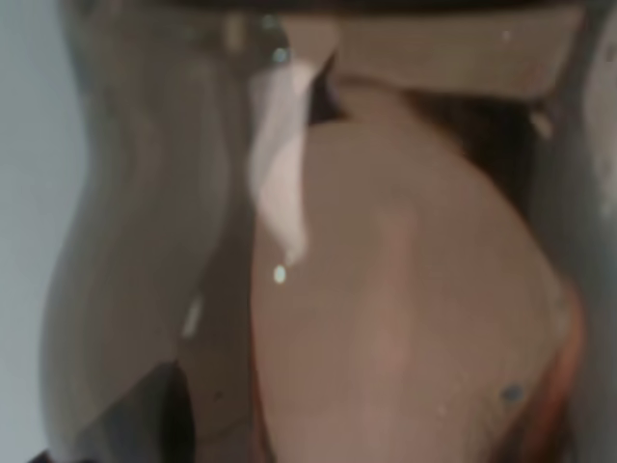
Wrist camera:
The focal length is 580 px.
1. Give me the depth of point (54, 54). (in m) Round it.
Along the camera's viewing axis, point (54, 54) is 0.32 m out.
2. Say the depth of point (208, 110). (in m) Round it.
Seen from the camera, point (208, 110) lies at a depth of 0.31 m.
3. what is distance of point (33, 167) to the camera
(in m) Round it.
Point (33, 167) lies at roughly 0.32 m from the camera.
